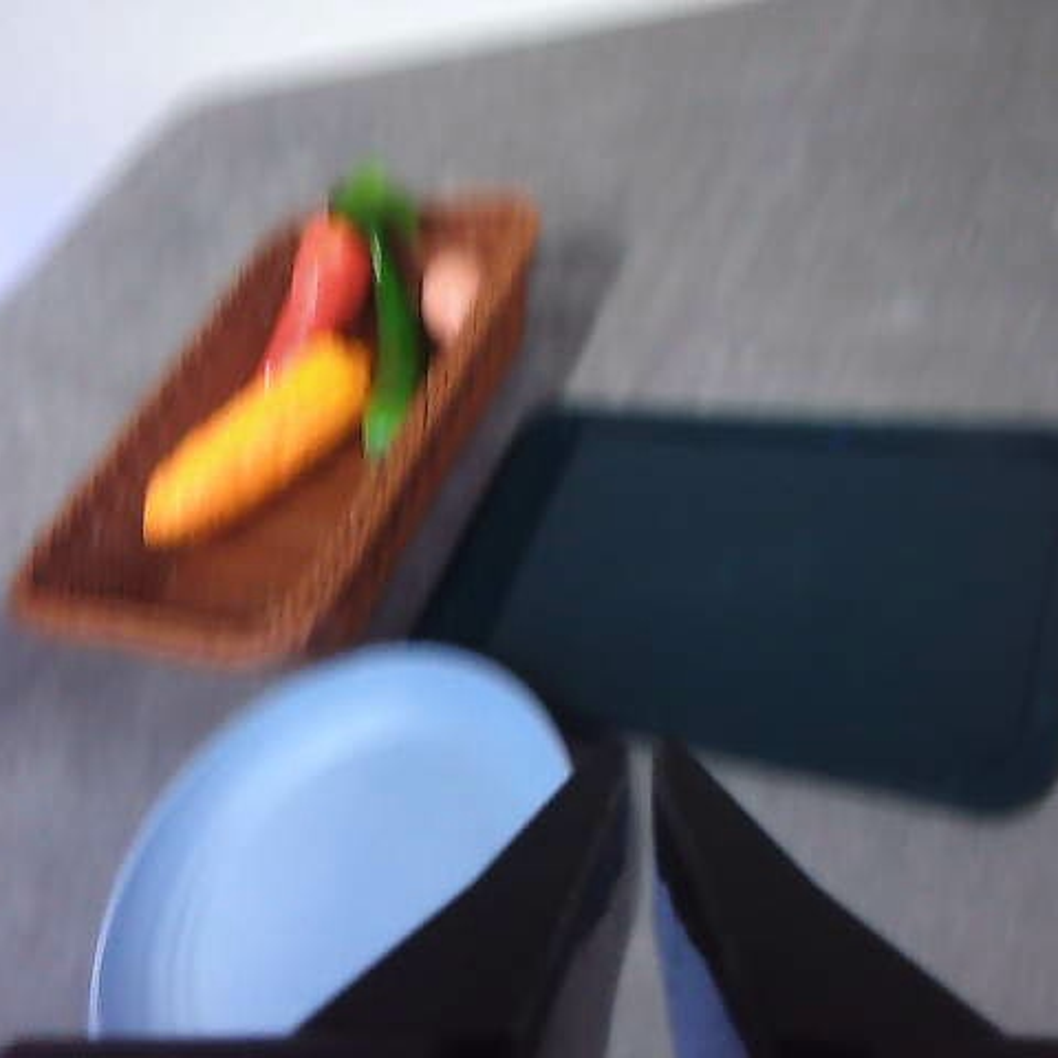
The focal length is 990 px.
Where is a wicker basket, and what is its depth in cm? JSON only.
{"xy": [340, 538], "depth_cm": 41.7}
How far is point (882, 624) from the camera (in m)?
0.364
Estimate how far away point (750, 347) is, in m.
0.479
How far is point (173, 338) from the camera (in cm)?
70.0
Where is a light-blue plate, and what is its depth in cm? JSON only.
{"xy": [355, 799], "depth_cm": 41.0}
